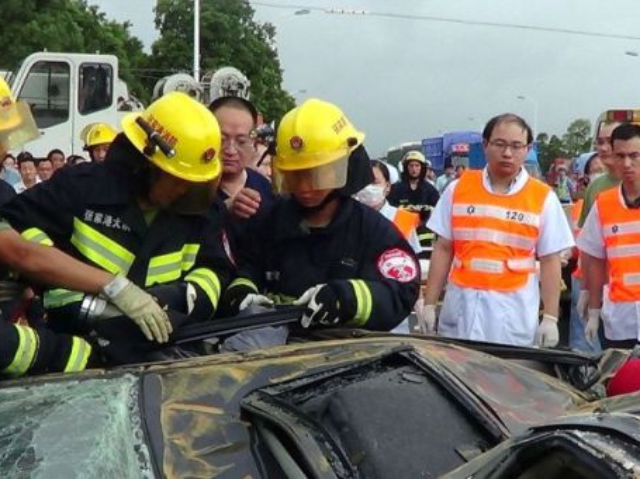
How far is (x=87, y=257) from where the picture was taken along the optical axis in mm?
2834

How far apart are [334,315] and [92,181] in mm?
803

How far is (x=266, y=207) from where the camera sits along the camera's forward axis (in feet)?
11.6

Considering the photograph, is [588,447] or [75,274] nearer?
[588,447]

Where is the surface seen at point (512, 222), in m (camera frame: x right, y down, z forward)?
(0.82, -0.07, 4.30)

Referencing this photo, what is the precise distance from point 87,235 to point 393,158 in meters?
36.3

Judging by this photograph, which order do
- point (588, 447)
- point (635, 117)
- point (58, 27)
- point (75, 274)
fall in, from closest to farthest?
point (588, 447) < point (75, 274) < point (635, 117) < point (58, 27)

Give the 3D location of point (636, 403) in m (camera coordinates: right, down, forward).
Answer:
(0.65, 0.34, 2.07)

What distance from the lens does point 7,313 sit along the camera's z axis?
3.13 m

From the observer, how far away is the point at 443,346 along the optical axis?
2.46 meters

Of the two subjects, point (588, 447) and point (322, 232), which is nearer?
point (588, 447)

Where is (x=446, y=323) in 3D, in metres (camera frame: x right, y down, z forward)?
(0.57, 0.38, 4.50)

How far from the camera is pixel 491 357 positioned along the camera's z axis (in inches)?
98.0

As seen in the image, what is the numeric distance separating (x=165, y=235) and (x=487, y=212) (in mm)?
1855

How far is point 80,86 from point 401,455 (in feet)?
37.4

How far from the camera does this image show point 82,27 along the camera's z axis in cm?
3208

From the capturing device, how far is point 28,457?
184 cm

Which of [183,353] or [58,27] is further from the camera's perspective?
[58,27]

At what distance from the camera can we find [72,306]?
2775 millimetres

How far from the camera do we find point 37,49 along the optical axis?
83.0ft

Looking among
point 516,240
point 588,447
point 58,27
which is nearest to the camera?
point 588,447

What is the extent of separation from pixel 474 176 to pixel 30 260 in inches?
94.7

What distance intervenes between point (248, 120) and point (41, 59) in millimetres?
9084
